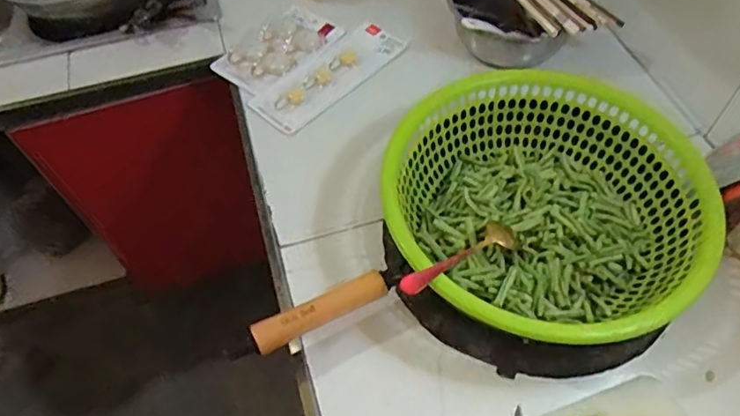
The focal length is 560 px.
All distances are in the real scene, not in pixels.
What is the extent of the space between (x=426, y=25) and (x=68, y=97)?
0.636 metres

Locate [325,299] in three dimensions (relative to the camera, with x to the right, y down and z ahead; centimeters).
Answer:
(-4.6, 9.5, 58.0)

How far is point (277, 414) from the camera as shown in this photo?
1301 millimetres

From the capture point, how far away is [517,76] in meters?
0.705

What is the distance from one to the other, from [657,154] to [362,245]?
1.212 feet

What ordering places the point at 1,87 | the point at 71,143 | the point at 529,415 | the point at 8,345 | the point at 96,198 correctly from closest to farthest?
the point at 529,415 → the point at 1,87 → the point at 71,143 → the point at 96,198 → the point at 8,345

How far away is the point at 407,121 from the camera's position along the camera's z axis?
652 millimetres

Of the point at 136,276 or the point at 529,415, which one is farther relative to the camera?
the point at 136,276

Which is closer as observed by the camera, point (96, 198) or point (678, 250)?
point (678, 250)

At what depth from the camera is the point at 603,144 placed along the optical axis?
2.350 feet

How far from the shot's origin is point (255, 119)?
2.644 ft

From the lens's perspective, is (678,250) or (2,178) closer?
(678,250)

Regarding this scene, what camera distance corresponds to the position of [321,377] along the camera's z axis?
0.598 meters

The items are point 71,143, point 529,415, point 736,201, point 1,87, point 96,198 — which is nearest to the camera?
point 529,415

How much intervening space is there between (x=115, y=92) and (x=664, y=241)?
83.9 centimetres

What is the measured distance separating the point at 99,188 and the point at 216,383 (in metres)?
0.518

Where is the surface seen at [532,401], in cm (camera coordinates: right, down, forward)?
(16.5, 19.6, 56.4)

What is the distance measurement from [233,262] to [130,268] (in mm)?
254

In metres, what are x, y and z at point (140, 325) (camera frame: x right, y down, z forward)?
(-0.616, 0.316, 1.499)

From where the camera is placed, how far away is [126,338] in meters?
1.499

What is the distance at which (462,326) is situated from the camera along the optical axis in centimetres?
62.2

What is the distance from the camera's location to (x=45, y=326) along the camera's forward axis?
4.709ft

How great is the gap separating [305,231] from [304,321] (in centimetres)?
15.8
